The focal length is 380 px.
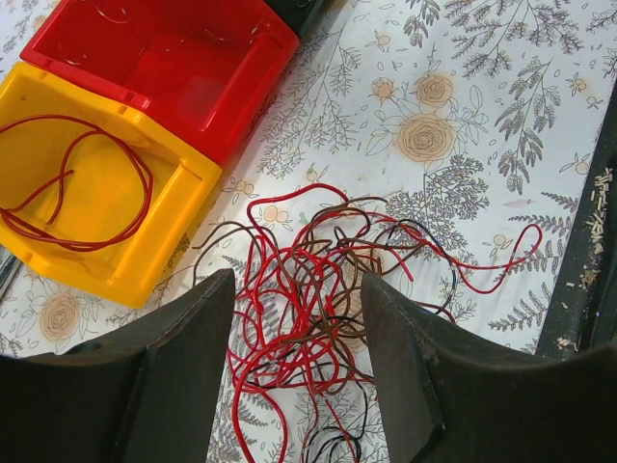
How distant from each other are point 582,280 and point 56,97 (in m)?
0.398

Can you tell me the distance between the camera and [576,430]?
0.129 feet

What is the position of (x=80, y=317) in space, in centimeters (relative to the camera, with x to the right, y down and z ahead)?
(-18.1, 6.8, 30.7)

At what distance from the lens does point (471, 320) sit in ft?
0.785

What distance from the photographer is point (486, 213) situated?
0.837 ft

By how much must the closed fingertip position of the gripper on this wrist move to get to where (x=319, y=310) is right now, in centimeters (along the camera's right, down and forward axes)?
(1.4, 3.2, 10.4)

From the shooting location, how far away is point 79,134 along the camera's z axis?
0.336 metres

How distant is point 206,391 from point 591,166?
27.6 cm

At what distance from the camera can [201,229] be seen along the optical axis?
0.996ft

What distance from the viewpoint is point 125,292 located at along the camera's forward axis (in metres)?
0.259

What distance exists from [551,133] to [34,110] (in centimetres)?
39.6

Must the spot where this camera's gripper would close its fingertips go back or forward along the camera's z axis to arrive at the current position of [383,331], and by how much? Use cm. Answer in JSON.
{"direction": "back", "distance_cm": 4.0}

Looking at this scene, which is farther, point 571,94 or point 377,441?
point 571,94

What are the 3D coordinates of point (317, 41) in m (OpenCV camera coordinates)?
(0.015, -0.168, 0.328)

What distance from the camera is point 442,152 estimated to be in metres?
0.274

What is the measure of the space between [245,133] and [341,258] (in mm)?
137

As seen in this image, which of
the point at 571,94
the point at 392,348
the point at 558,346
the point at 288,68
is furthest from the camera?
the point at 288,68

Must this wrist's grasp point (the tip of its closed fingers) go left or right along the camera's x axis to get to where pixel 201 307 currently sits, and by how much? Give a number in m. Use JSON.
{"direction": "left", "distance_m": 0.026}

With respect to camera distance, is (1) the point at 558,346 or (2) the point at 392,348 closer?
(2) the point at 392,348

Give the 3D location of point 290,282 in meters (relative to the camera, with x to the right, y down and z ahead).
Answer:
(-0.007, 0.032, 0.259)

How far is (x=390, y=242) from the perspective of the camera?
0.265 m

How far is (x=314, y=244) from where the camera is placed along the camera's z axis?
277 millimetres

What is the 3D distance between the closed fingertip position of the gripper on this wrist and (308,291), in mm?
118

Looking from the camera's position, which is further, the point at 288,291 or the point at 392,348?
the point at 288,291

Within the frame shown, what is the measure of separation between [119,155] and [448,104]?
283 mm

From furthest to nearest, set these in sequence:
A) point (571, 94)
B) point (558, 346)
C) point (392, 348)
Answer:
point (571, 94) > point (558, 346) > point (392, 348)

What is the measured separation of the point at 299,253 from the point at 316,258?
19 mm
